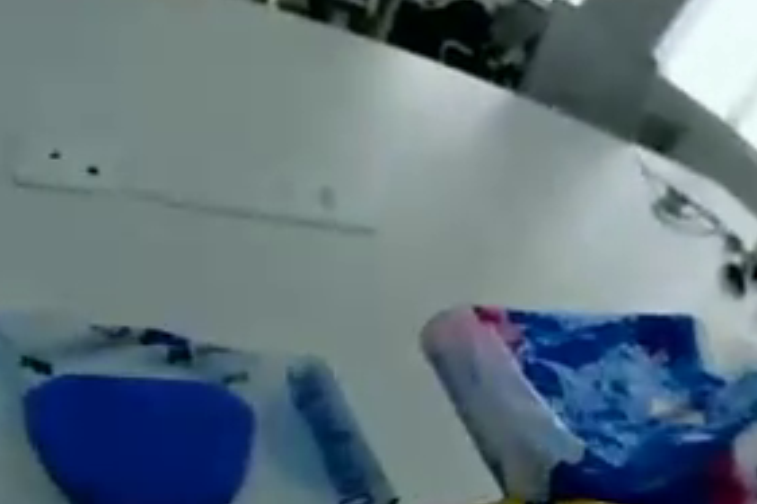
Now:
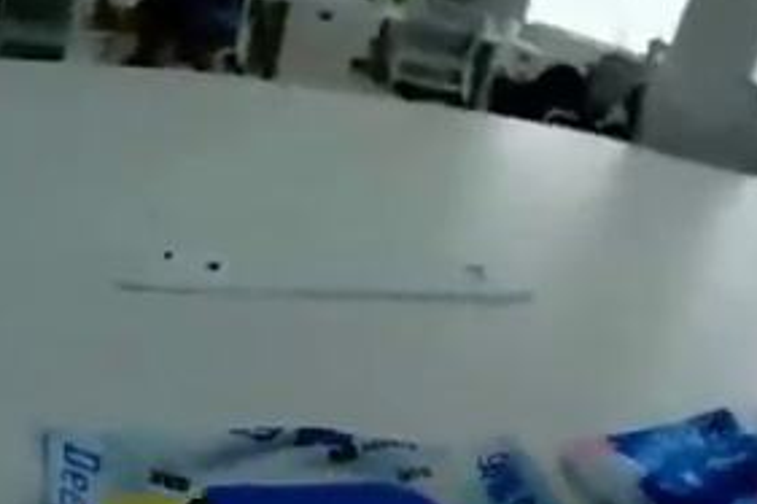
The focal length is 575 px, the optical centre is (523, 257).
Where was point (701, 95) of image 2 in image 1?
[600, 55]
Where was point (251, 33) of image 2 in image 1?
out of view
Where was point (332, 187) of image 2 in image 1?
[212, 101]
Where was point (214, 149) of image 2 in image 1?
[110, 50]
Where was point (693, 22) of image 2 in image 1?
out of view
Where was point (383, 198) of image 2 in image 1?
[257, 117]
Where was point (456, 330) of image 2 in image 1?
[296, 253]
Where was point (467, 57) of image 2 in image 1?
out of view
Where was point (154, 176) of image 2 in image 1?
[52, 73]
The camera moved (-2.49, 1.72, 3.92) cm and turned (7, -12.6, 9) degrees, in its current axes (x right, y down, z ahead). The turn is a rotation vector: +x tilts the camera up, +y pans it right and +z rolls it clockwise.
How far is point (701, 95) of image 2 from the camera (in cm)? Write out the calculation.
Same point in image 1: (600, 55)
Lens distortion: too large to triangulate
Depth: about 142.4 cm
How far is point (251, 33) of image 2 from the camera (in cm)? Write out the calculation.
Same point in image 1: out of view, so can't triangulate
Depth: about 252.1 cm
